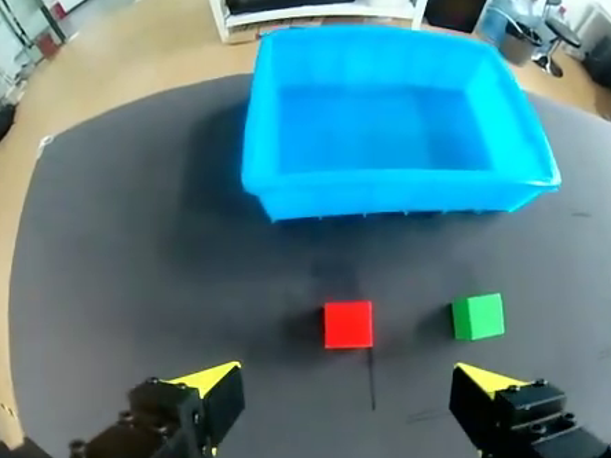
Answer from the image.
d(the red cube at pixel (347, 325), the green cube at pixel (478, 318)): 9 centimetres
d(the empty box at pixel (395, 125), pixel (185, 251)): 22 centimetres
d(pixel (524, 154), pixel (240, 436)): 33 centimetres
d(pixel (540, 257), pixel (247, 123)): 27 centimetres
d(pixel (139, 356), pixel (101, 226)): 14 centimetres
the red cube at pixel (347, 325) distance from viewpoint: 18 centimetres
